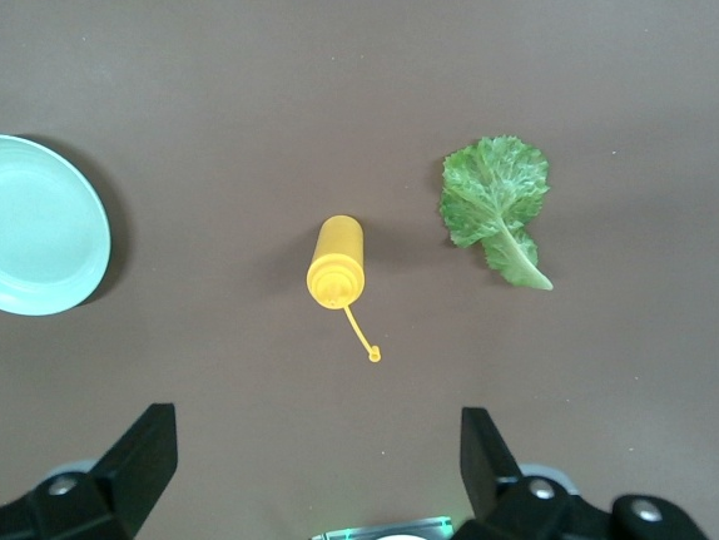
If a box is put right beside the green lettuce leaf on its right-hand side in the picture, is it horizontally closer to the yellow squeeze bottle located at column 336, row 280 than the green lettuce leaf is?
no
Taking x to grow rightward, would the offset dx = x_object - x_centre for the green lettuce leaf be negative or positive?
positive
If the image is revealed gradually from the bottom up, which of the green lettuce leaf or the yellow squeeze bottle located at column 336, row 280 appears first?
the yellow squeeze bottle
